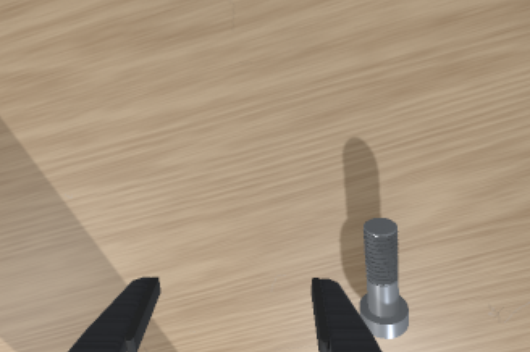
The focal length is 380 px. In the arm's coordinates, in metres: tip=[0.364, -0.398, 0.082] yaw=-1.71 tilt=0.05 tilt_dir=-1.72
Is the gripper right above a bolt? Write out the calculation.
Bolt: pixel (383, 281)
Where the gripper would land: (240, 206)
Gap right in the picture ≈ 0.052 m
Gap up in the picture ≈ -0.025 m
Picture right, in the arm's axes = (cos(yaw), sin(yaw)) = (cos(-1.71), sin(-1.71)) = (-0.139, -0.990)
Picture up, in the arm's axes = (-sin(yaw), cos(yaw)) = (0.990, -0.139)
Move = gap right * picture right + gap up * picture up = 0.052 * (-0.139, -0.990) + (-0.025) * (0.990, -0.139) = (-0.032, -0.048) m
Goal = tip + move = (0.364, -0.398) + (-0.032, -0.048) = (0.332, -0.446) m
Length of the move = sqrt((-0.032)^2 + (-0.048)^2) = 0.058 m
Lined up (within 0.02 m)? 0.058 >= 0.02, so no
